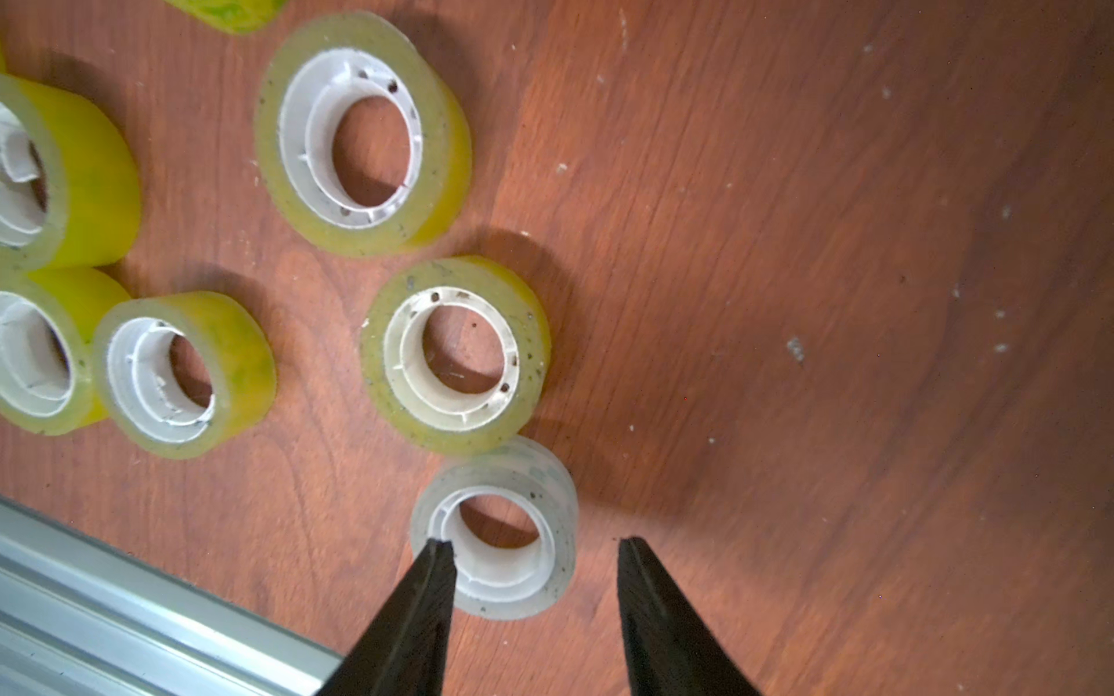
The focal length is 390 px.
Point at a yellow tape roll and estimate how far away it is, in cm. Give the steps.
Location: (346, 59)
Endpoints: (277, 207), (438, 76)
Span in pixels = √((438 − 277)² + (207 − 76)²) = 208 px
Real span ≈ 4.8 cm
Distance = focal length × real span / span in pixels = 390 × 4.8 / 208 = 9.0 cm
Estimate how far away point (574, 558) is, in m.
0.108
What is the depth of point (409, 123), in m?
0.090
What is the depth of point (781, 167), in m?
0.094
